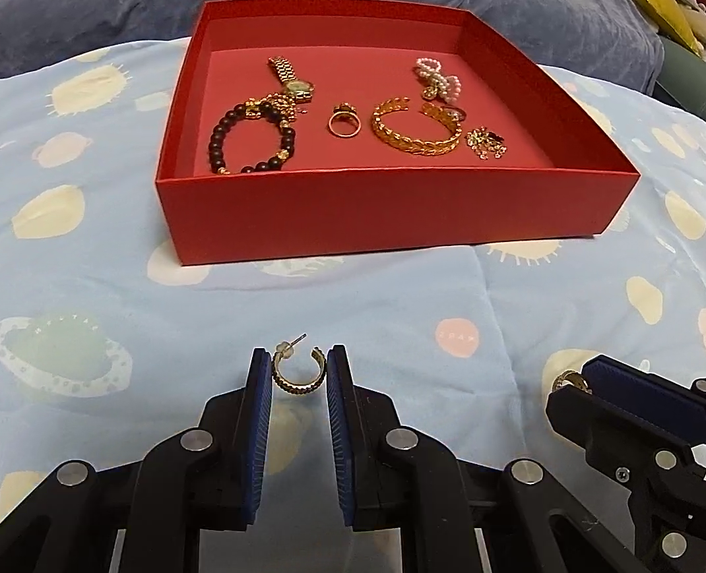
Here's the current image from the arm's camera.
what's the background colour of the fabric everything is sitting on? Light blue
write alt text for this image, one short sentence Black gripper jaws hold a small hoop earring in front of an open box of jewelry on a patterned cloth.
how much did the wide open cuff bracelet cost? Can't tell from a photo
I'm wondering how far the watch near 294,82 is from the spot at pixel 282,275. Roughly 16.4 centimetres in a straight line.
